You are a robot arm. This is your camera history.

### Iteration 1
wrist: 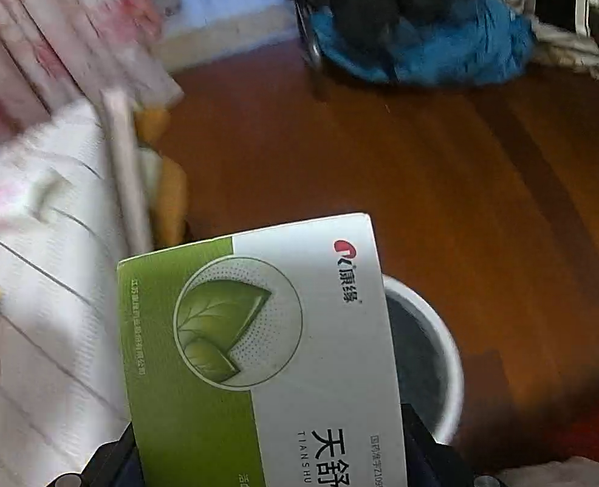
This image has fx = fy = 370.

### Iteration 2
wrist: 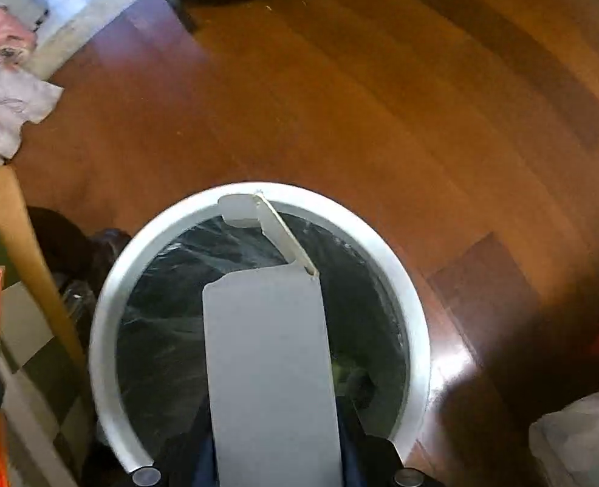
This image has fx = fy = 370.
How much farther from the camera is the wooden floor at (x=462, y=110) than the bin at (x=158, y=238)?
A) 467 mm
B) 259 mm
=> B
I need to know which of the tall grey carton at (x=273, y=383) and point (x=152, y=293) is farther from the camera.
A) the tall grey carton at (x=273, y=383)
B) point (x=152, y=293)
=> B
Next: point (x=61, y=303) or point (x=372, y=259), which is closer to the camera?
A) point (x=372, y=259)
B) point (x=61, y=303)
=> A
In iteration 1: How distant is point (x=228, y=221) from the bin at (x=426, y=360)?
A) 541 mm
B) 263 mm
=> A
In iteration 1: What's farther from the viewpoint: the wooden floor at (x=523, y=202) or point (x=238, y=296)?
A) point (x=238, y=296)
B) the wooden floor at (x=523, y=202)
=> B
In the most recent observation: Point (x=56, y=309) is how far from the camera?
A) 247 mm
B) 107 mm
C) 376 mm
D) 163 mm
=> C
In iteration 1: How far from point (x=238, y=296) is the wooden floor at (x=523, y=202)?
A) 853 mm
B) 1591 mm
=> A
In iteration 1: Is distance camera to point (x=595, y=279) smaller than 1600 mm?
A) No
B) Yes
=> B
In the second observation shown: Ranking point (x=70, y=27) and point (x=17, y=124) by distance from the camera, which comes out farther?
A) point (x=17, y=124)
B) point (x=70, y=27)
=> B
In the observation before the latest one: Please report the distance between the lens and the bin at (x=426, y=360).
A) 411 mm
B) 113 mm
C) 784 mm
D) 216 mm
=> A
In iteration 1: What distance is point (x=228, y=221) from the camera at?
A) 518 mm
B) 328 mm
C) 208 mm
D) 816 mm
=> D
